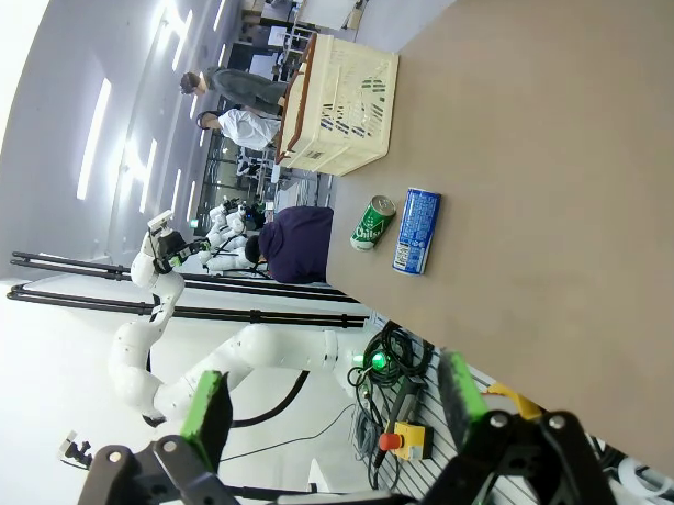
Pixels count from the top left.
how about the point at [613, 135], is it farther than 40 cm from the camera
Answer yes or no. No.
